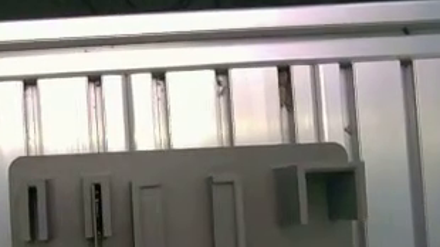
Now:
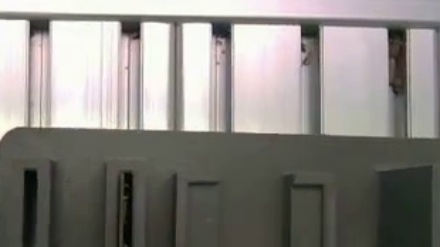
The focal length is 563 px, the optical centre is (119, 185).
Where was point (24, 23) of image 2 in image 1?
[19, 82]
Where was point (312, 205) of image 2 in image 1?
[227, 195]
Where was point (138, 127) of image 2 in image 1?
[104, 148]
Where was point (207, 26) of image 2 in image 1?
[148, 74]
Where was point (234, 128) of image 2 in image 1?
[172, 144]
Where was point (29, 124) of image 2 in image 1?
[28, 153]
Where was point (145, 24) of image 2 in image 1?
[104, 77]
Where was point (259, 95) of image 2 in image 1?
[188, 119]
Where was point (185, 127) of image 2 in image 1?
[137, 145]
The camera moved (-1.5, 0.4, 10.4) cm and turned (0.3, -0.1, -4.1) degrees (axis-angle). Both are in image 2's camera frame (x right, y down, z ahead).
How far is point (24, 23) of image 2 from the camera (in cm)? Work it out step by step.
Match in image 1: (19, 82)
Lens distortion: small
Corrected for the turn = (19, 82) rotated by (-0.3, 0.1, 4.1) degrees = (28, 78)
Parallax in y = 78 − 23 = 55 px
Pixels from centre = 78 − 185 = -107 px
Depth = (focal length × move down − pixels from centre × move ahead) / parallax = (563 × 0.4 − (-107) × 10.4) / 55 = (225.2 − (-1112.8)) / 55 = 1338 / 55 = 24.3 cm
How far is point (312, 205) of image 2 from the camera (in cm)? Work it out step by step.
Match in image 1: (227, 195)
Lens distortion: small
Corrected for the turn = (227, 195) rotated by (-0.3, 0.1, 4.1) degrees = (227, 206)
Parallax in x = 227 − 312 = -85 px
Pixels from centre = 227 − 119 = 108 px
Depth = (focal length × move right − pixels from centre × move ahead) / parallax = (563 × (-1.5) − 108 × 10.4) / (-85) = (-844.5 − 1123.2) / (-85) = -1967.7 / (-85) = 23.1 cm
